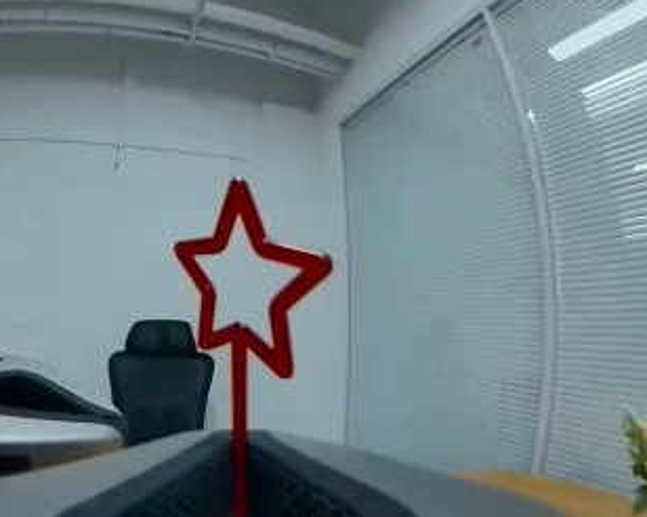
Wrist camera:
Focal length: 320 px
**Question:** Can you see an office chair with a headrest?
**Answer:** Yes, there is a dark office chair with a headrest on the left.

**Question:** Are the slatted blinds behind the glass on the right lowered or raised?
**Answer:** Lowered

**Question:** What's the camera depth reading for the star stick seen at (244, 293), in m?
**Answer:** 1.83 m

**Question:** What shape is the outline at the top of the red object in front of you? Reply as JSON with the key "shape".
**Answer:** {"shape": "star"}

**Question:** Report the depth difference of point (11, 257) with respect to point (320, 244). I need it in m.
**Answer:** -0.98 m

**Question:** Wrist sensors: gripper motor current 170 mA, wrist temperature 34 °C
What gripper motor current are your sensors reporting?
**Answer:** The gripper motor current is 170 mA.

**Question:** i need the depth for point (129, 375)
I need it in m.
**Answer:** 1.26 m

